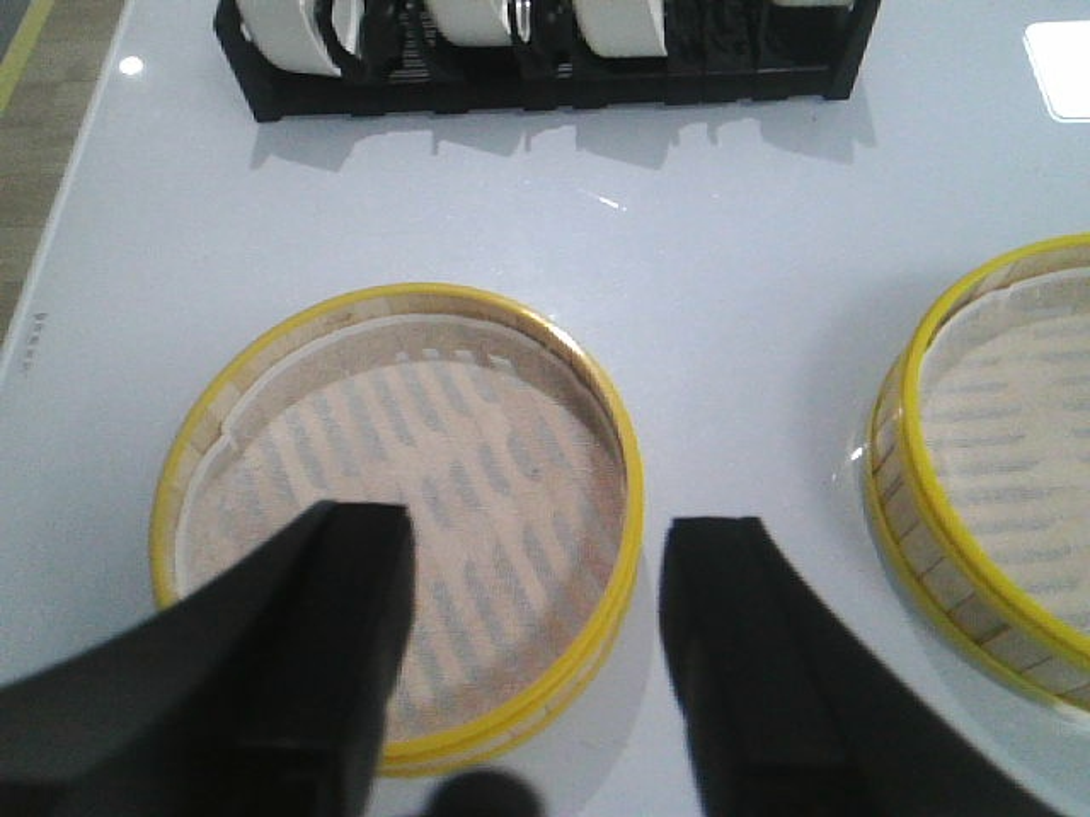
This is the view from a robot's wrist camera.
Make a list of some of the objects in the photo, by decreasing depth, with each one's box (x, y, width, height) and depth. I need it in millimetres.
- black rack: [215, 0, 666, 121], 552 mm
- round yellow-rimmed sieve: [152, 284, 490, 490], 421 mm
- round yellow-rimmed sieve: [865, 233, 225, 477], 389 mm

